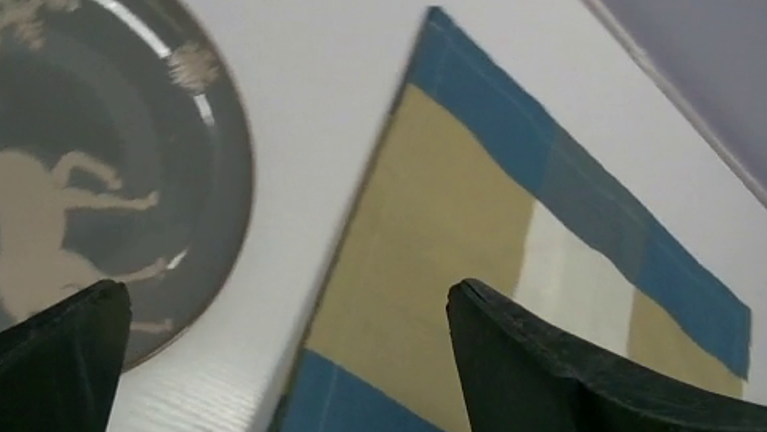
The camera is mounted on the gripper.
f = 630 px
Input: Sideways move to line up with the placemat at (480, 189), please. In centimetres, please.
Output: right by 12.5
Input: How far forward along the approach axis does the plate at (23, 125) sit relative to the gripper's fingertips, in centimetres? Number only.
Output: 12.6
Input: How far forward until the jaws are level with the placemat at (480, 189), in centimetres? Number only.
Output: 21.5
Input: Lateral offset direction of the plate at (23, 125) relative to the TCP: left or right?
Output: left
